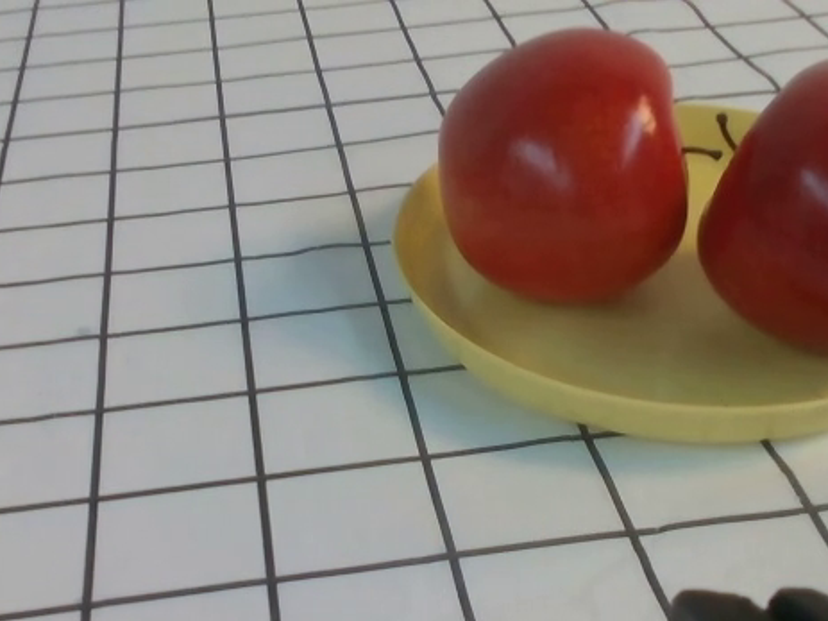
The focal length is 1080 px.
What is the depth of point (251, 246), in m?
0.403
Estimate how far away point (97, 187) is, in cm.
44.6
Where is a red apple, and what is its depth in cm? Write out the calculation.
Pixel: (562, 172)
Edge pixels: (540, 38), (583, 301)
Size in pixels = √((583 − 540)² + (301 − 38)²) = 266 px
Real size ≈ 7.9 cm
Distance from the camera = focal length × real size ÷ size in pixels = 1080 × 7.9 ÷ 266 = 32.1 cm
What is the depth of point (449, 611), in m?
0.270
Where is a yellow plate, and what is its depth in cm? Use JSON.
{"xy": [666, 364], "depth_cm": 33.4}
